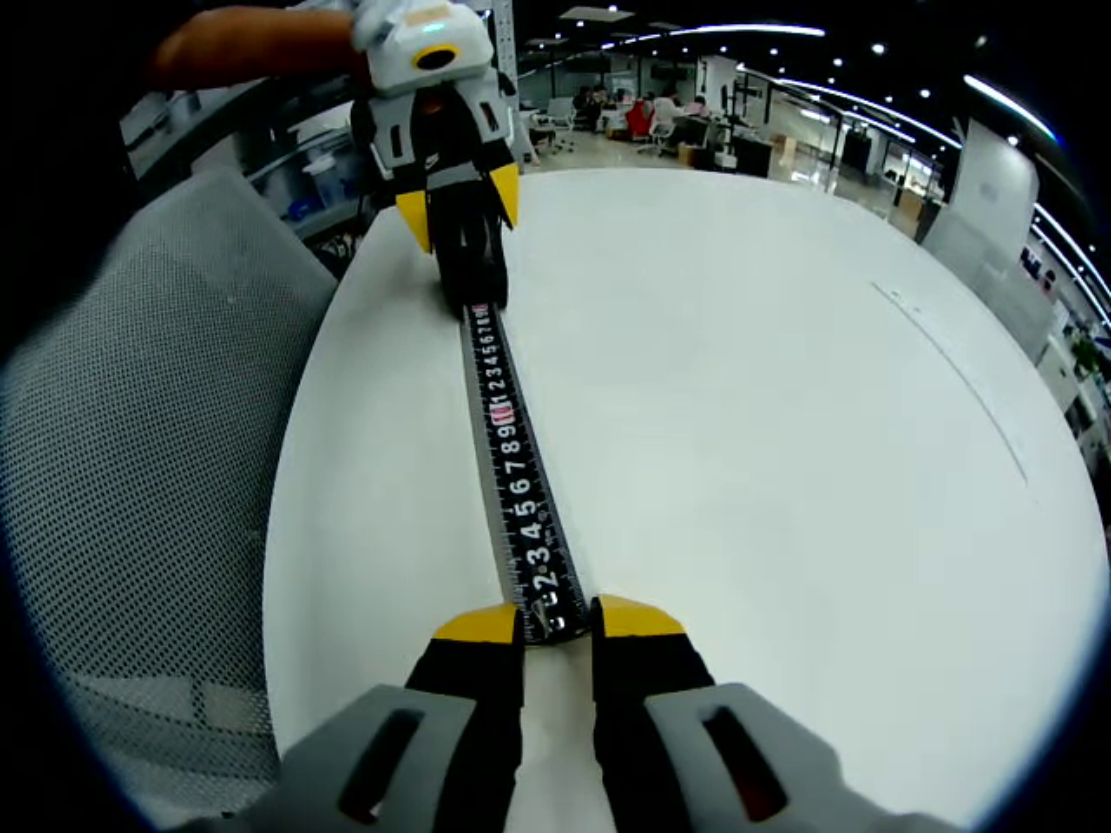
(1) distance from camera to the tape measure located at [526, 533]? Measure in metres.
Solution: 0.134 metres.
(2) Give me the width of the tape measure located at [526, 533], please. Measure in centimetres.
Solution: 2.7 centimetres.
